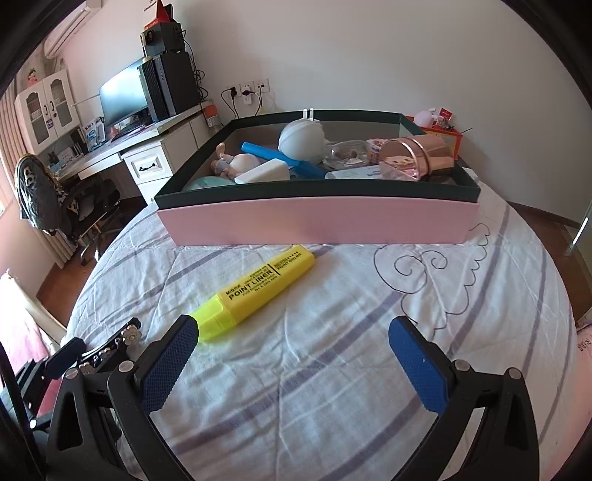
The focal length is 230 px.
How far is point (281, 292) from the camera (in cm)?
16.0
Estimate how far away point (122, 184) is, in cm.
169.0
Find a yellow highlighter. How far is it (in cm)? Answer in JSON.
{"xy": [237, 301], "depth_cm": 14.4}
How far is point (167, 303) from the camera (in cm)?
16.1
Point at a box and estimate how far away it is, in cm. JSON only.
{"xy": [321, 211], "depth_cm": 16.6}
